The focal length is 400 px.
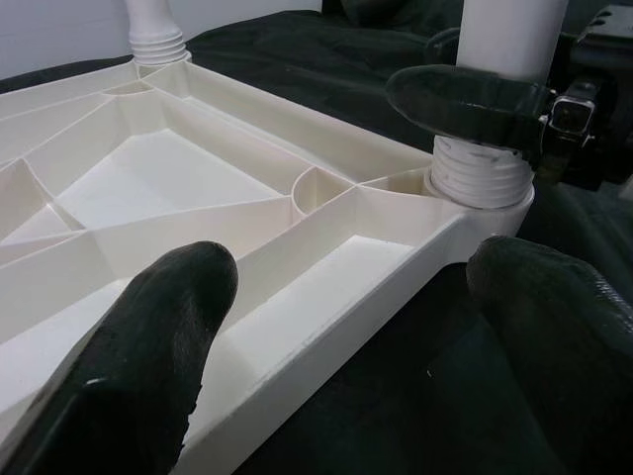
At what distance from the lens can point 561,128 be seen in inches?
5.39

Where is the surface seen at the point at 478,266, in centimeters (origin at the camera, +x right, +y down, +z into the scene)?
(3.7, 0.8, 9.4)

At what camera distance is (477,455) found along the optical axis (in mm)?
132

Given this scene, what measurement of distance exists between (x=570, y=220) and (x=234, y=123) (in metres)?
0.233

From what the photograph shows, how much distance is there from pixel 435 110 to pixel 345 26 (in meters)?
0.415

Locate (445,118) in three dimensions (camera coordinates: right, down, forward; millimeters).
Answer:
(49, -46, 157)

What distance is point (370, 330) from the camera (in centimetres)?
16.4

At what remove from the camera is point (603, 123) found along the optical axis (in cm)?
13.7

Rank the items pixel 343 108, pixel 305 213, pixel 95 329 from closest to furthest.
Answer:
pixel 95 329
pixel 305 213
pixel 343 108

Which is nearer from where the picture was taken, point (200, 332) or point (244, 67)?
point (200, 332)

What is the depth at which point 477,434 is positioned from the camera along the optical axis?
0.450ft

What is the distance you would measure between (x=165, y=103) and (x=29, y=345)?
0.207m

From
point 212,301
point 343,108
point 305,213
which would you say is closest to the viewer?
point 212,301

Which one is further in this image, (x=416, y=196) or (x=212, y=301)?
(x=416, y=196)

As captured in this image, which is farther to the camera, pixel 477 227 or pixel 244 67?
pixel 244 67

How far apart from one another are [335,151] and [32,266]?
0.552 ft

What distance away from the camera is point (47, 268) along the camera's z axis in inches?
6.43

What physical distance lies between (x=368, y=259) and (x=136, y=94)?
0.224 metres

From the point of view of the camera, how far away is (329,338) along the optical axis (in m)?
0.140

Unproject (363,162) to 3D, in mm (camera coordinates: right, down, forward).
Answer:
(25, -43, 238)

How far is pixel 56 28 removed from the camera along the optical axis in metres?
0.426

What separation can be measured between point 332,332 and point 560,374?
0.268ft

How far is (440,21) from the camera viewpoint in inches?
20.37
